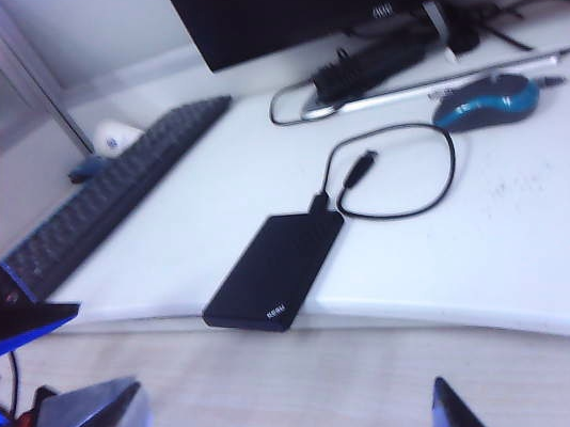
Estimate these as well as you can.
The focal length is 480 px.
To separate the blue-and-black mouse from the portable hard drive by inserting the gripper between them, on which side of the blue-and-black mouse does it enter in the image, right or left? Return JSON.
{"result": "left"}

With image rows numbered from the top starting at zero, is the row number of the portable hard drive larger than that of the blue-and-black mouse? Return JSON.
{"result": "yes"}

From the camera's view, to sweep the portable hard drive away from the gripper, do you sweep to the left? Return JSON.
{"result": "yes"}

Which sideways error, right or left from the camera's view, does the blue-and-black mouse have when the gripper is the reference? Return JSON.
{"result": "right"}

